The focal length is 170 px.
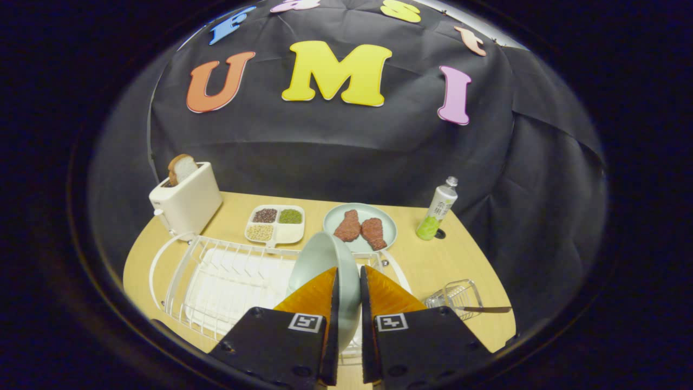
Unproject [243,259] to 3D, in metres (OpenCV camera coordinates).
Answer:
(-0.232, 0.147, 0.302)

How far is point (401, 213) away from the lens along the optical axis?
1.795 feet

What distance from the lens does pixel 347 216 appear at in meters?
0.482

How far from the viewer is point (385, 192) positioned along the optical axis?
66.8cm

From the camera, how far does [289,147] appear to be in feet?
1.728

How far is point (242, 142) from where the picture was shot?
48.0cm

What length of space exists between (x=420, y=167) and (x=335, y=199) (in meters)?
0.357

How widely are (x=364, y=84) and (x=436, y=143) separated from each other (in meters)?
0.354

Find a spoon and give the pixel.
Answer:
(484, 310)

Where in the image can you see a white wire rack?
(216, 281)

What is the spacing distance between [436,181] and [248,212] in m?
0.702

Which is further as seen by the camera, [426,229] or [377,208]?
[377,208]

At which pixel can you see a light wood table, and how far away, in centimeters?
[433,265], 36.4 centimeters

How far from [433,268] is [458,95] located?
2.260 ft

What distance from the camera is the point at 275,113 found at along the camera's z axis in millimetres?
448

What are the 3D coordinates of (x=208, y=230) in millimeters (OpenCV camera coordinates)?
(-398, 99, 355)

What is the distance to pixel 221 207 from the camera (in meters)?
0.454

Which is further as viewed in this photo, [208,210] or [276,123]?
[276,123]

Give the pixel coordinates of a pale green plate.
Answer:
[319,257]

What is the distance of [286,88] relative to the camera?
40.3cm

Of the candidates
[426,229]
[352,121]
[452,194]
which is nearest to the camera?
[452,194]

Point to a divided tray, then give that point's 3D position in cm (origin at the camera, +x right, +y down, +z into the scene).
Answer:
[275, 225], at (-20.0, 7.7, 42.4)

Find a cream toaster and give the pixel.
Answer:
[187, 203]
